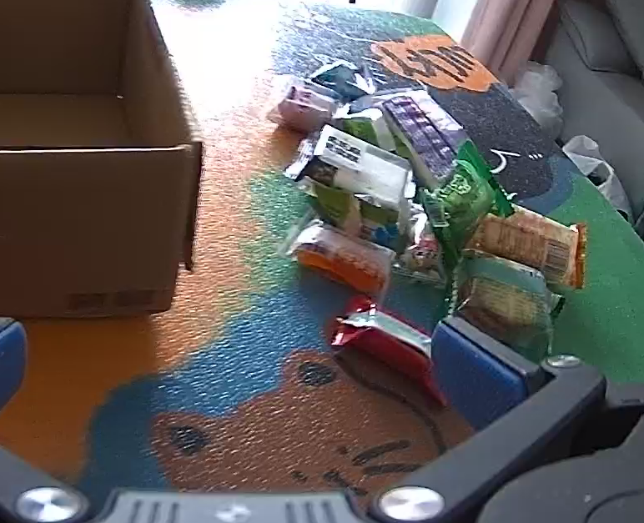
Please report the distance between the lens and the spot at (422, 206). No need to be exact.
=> ~40 centimetres
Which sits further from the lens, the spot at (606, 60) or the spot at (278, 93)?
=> the spot at (606, 60)
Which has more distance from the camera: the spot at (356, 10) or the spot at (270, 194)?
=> the spot at (356, 10)
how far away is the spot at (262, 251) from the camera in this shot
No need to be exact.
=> ~35 centimetres
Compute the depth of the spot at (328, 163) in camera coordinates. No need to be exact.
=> ~37 centimetres
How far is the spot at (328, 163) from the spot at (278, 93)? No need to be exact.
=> ~13 centimetres
